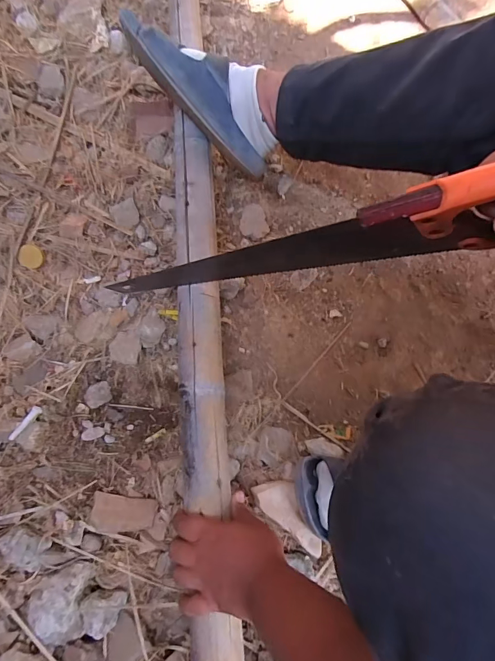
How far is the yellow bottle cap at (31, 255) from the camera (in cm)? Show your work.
Endpoints: (18, 257), (44, 257)
True span ~ 4.5 cm
Span in pixels = 44 - 18 = 26 px
Focal length ~ 380 px
Depth = focal length * true span / span in pixels = 380 * 4.5 / 26 = 65.8 cm
